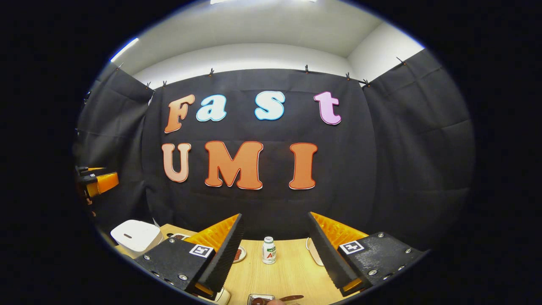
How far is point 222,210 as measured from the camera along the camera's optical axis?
0.767 meters

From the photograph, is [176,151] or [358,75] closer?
[176,151]

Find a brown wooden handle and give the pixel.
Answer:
(292, 297)

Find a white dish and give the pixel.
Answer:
(314, 250)

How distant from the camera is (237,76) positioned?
0.850 meters

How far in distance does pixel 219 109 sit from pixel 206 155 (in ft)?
1.169

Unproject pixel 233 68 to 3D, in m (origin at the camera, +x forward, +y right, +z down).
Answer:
(1.044, -0.389, -0.972)

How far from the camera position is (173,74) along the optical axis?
89.2cm

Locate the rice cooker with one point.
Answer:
(135, 235)

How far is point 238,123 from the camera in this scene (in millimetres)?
805

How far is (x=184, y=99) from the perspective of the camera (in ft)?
2.720

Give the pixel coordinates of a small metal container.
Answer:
(258, 300)

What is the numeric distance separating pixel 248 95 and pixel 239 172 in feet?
1.898

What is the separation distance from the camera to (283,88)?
2.733 ft

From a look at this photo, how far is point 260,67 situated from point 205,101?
2.340 ft

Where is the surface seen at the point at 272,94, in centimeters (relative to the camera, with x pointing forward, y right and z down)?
(81.9, 0.1, -45.2)

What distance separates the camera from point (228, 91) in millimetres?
836

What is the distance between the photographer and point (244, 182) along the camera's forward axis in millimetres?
775

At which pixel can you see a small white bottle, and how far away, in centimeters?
(269, 250), 42.1 centimeters

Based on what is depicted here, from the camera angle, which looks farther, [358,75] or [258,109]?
[358,75]

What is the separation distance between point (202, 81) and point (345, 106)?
3.732 feet

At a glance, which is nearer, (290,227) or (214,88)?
(290,227)
